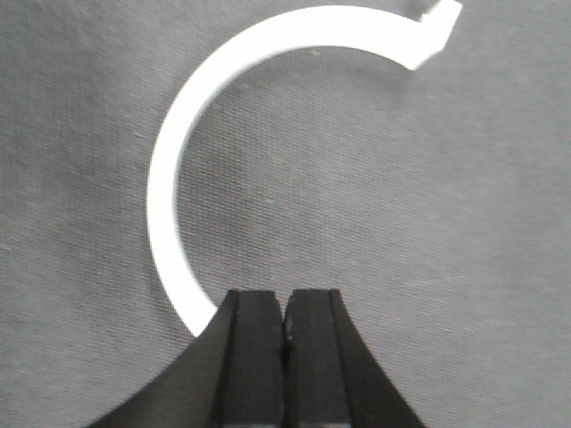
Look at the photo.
Now find how far point (203, 366) is from the grey mat near (401, 224). Give it in centimetres. Roughly is fine. Reply in plain English. The distance is about 15 centimeters.
Judge whether point (257, 35) lies more than 40 centimeters away from the camera. (Y/N) N
Who is nearer to the camera, the grey mat near (401, 224) or point (203, 366)? Reply in plain English. That would be point (203, 366).
Is point (77, 254) more than 40 centimeters from where the picture was taken? (Y/N) N
what is distance of point (463, 24) to the camera
Give it in centimetres. Roughly is fine. Reply in plain English. Its depth is about 22 centimeters.
Estimate the camera's range to point (58, 124). Give it in centimetres. Roughly is fine. Reply in plain English. It's 19 centimeters away.
Depth estimate for point (62, 109), please. Give it in centimetres. Roughly is fine. Reply in plain English. It's 19 centimeters away.
